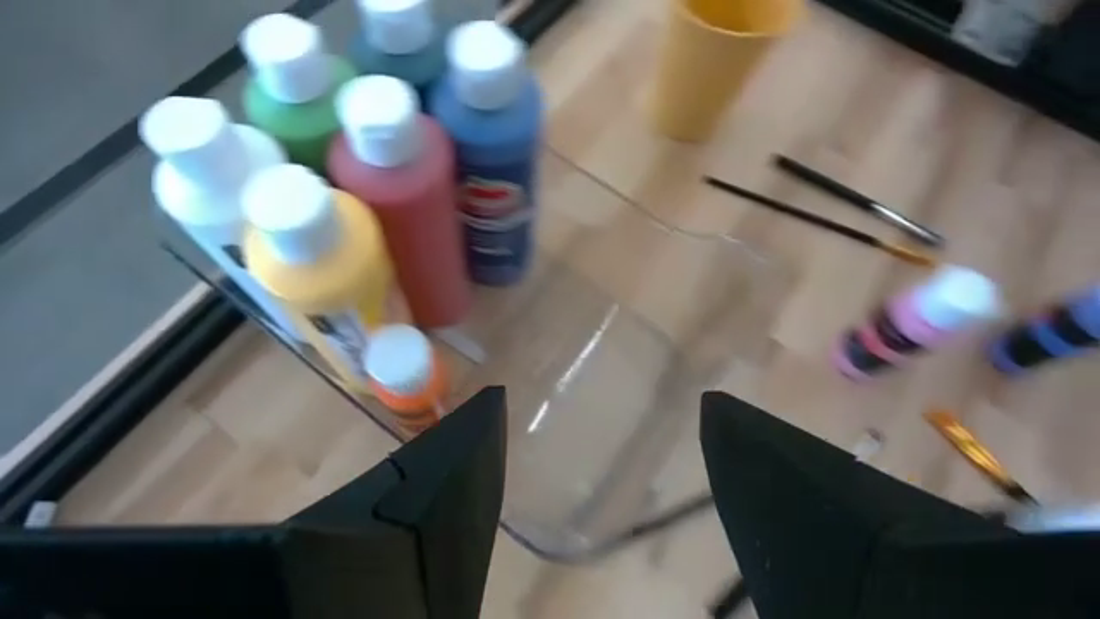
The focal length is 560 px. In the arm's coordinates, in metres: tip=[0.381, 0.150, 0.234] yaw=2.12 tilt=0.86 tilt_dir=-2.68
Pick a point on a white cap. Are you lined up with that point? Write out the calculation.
White cap: at (281, 36)
Going straight down, the gripper lands at: (538, 547)
Gap right in the image ≈ -0.112 m
Gap up in the image ≈ 0.161 m
Image right, in the arm's axes = (cos(yaw), sin(yaw)) = (cos(2.12), sin(2.12)) = (-0.522, 0.853)
Image up, in the arm's axes = (-sin(yaw), cos(yaw)) = (-0.853, -0.522)
Move = gap right × image right + gap up × image up = -0.112 × (-0.522, 0.853) + 0.161 × (-0.853, -0.522) = (-0.079, -0.180) m
Target = tip + move = (0.381, 0.150) + (-0.079, -0.180) = (0.302, -0.030) m
Distance to move = √((-0.079)² + (-0.180)²) = 0.197 m
Lined up (within 0.02 m)? 0.197 ≥ 0.02, so no
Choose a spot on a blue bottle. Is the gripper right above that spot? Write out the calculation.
Blue bottle: at (1059, 334)
Going straight down, the gripper lands at: (538, 547)
Gap right in the image ≈ 0.300 m
Gap up in the image ≈ 0.109 m
Image right, in the arm's axes = (cos(yaw), sin(yaw)) = (cos(2.12), sin(2.12)) = (-0.522, 0.853)
Image up, in the arm's axes = (-sin(yaw), cos(yaw)) = (-0.853, -0.522)
Move = gap right × image right + gap up × image up = 0.300 × (-0.522, 0.853) + 0.109 × (-0.853, -0.522) = (-0.250, 0.199) m
Target = tip + move = (0.381, 0.150) + (-0.250, 0.199) = (0.131, 0.349) m
Distance to move = √((-0.250)² + 0.199²) = 0.320 m
Lined up (within 0.02 m)? 0.320 ≥ 0.02, so no
